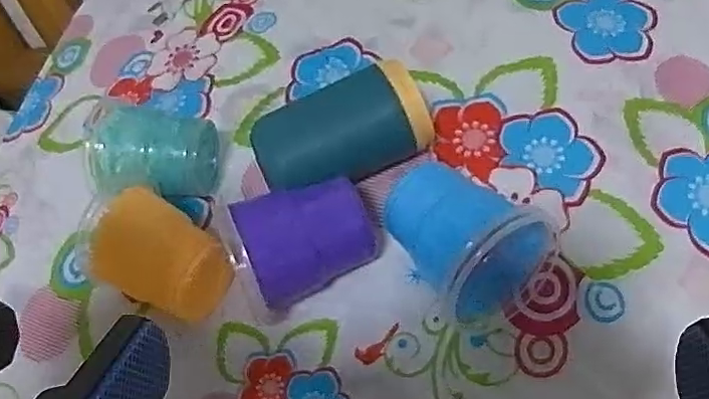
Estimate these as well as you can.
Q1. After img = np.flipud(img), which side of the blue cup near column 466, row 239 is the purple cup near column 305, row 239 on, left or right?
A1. left

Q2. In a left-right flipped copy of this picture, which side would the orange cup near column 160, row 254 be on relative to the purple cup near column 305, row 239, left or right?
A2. right

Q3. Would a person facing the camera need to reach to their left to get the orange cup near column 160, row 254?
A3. no

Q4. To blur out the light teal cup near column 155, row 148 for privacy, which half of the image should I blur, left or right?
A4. left

